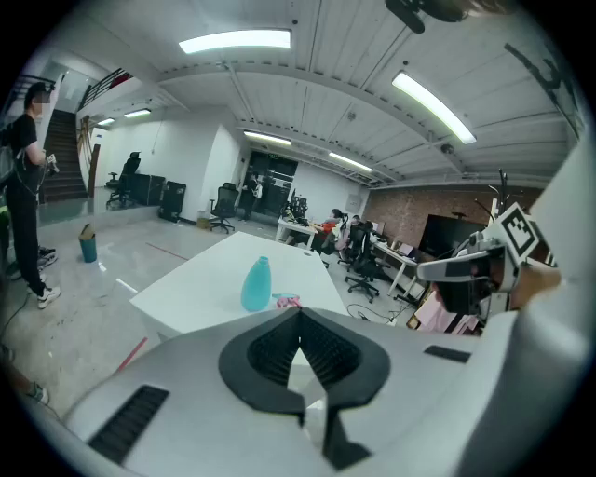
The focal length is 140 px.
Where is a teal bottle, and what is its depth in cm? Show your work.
Position in the image: (255, 298)
Endpoints: (244, 282), (270, 285)
Size in pixels = sqrt((270 - 244)^2 + (285 - 282)^2) = 26 px
Real size ≈ 6.6 cm
Depth = focal length * real size / size in pixels = 140 * 6.6 / 26 = 35.5 cm
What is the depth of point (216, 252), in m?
0.592
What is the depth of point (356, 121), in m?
2.059
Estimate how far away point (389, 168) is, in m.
3.267
